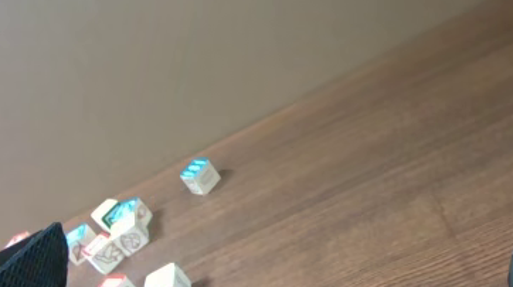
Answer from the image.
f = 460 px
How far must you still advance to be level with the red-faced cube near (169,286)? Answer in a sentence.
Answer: Along the gripper's pointing direction, the red-faced cube near (169,286) lies ahead of the fingertips by 20.2 cm.
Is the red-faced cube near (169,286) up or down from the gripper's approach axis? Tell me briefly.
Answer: Go down.
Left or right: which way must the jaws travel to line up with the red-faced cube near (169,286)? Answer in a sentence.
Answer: The red-faced cube near (169,286) is positioned to the gripper's left.
